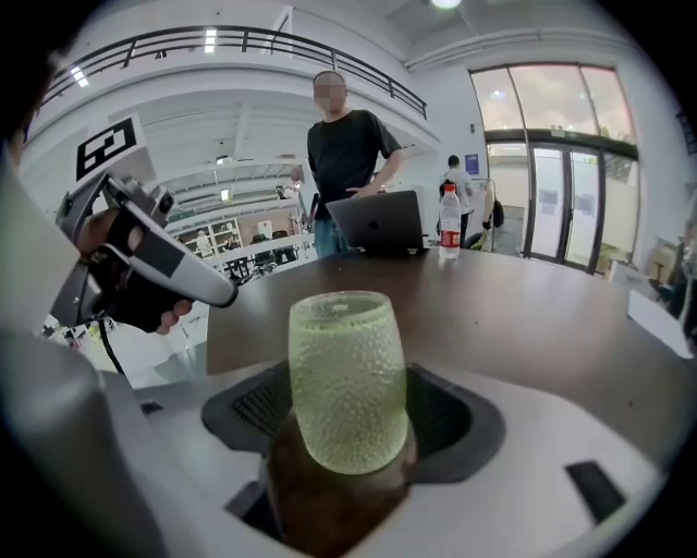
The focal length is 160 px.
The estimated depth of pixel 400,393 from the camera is 3 inches.
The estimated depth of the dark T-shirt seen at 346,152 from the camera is 29 inches.
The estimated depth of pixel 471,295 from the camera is 11 inches.
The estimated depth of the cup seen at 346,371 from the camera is 3 inches.
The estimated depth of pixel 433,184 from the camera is 131 inches.
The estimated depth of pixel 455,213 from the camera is 17 inches.
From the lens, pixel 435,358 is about 7 inches away.
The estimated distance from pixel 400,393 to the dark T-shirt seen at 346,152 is 39 inches.
